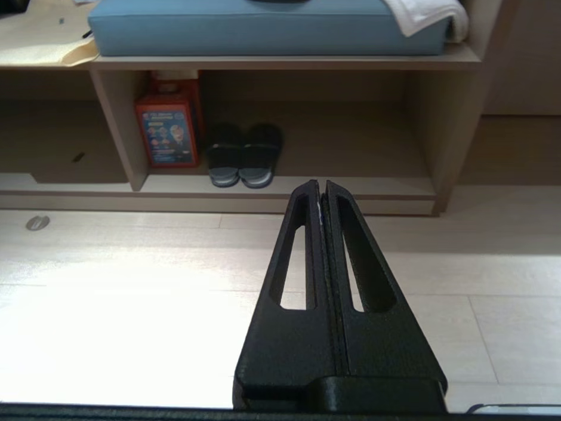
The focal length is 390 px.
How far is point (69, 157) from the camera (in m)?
1.135
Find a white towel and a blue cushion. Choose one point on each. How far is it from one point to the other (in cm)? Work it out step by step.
White towel: at (421, 8), depth: about 71.6 cm
Blue cushion: at (148, 22), depth: about 75.1 cm
Offset in the image plane: about 51.8 cm
Depth offset = 75.1 - 71.6 = 3.5 cm
Distance = sqrt(offset in the image plane^2 + depth offset^2) = sqrt(51.8^2 + 3.5^2) = 51.9 cm
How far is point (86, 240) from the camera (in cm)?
99.9
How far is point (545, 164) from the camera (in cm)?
119.4
